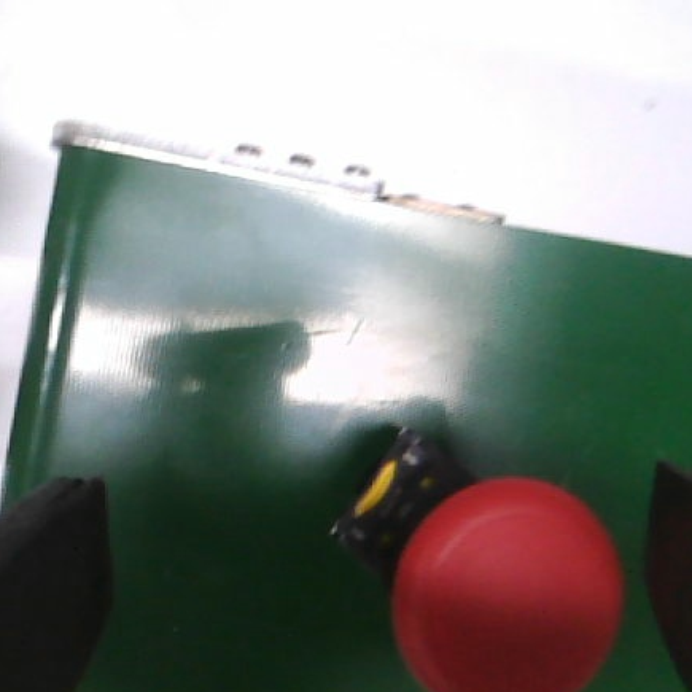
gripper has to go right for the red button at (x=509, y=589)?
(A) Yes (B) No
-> A
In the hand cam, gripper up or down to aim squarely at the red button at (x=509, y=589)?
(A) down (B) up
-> A
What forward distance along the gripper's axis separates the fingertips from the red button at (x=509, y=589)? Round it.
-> 1 centimeter
